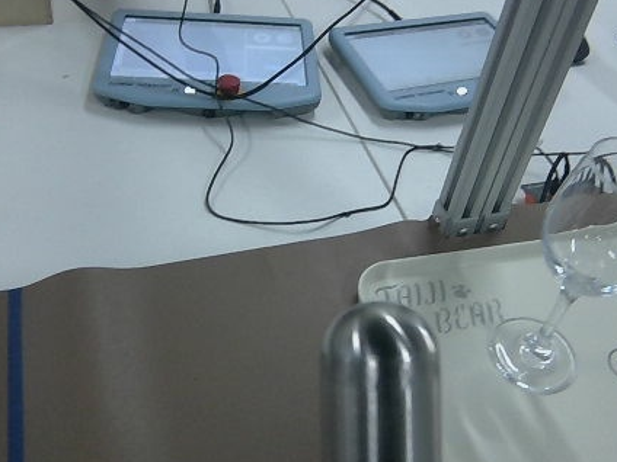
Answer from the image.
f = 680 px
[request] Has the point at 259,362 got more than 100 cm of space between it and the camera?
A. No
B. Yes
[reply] A
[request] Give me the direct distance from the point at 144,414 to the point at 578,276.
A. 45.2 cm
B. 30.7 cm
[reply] B
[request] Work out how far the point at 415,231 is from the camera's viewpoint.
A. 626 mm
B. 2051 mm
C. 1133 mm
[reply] A
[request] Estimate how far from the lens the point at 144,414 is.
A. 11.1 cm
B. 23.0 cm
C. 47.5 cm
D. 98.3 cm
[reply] C
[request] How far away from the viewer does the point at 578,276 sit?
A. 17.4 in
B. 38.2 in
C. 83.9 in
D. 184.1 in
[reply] A
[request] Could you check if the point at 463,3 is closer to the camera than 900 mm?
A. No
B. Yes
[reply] A
